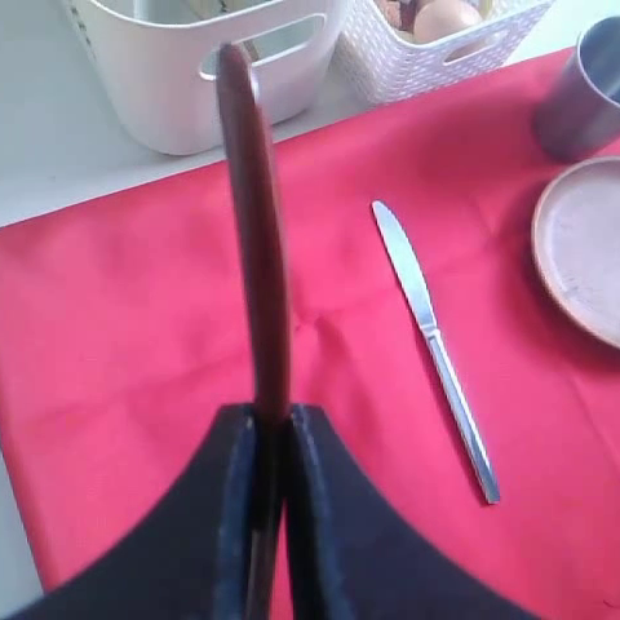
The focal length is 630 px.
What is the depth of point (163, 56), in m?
0.34
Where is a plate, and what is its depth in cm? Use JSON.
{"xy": [610, 218], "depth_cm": 46.0}
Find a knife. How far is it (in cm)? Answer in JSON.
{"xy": [399, 251], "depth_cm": 44.2}
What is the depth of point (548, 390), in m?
0.42
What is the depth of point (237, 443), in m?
0.10
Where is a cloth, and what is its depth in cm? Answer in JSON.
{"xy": [101, 306], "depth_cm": 39.8}
